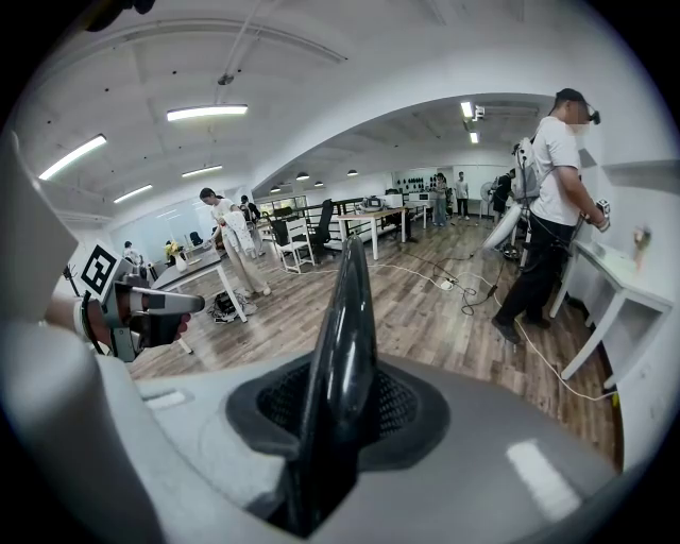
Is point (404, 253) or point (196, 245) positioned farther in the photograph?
point (196, 245)

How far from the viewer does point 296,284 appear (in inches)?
92.85

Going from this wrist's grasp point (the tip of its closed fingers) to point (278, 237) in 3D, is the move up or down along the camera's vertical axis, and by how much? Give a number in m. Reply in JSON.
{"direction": "up", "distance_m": 0.753}

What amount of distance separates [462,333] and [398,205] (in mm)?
2588

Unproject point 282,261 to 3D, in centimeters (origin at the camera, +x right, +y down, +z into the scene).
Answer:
(-131.0, -24.1, 345.1)

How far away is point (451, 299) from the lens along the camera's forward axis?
4.896ft

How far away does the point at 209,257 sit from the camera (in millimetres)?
1566

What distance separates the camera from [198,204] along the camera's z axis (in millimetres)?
4370

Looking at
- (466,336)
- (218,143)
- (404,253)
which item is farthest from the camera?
(218,143)

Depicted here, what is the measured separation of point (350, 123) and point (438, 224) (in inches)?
161.19

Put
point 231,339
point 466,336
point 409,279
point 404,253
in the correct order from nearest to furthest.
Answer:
1. point 466,336
2. point 231,339
3. point 409,279
4. point 404,253

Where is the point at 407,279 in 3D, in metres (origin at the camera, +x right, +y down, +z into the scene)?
(0.865, 0.095, 1.986)

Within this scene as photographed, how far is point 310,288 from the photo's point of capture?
2.183 meters

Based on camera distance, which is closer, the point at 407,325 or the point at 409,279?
the point at 407,325

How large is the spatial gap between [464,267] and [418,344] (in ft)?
5.497

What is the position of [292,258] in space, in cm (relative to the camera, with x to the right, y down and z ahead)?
(-106.1, -30.9, 344.7)

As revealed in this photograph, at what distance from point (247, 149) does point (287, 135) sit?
284.9cm

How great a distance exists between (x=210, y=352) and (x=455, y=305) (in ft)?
8.286

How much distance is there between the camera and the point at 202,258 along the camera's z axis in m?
1.620

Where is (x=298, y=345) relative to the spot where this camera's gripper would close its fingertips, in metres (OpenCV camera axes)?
(-0.362, 0.580, 1.184)

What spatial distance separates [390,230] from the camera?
4.476 m

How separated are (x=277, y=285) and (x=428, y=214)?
5.508 meters

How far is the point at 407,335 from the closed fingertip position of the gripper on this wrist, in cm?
132.5

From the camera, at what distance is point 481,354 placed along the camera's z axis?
87.3 centimetres

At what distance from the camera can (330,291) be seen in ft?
6.632

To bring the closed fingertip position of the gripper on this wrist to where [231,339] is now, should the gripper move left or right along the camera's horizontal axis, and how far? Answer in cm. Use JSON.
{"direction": "left", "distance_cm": 114.9}

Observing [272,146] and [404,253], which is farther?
[272,146]
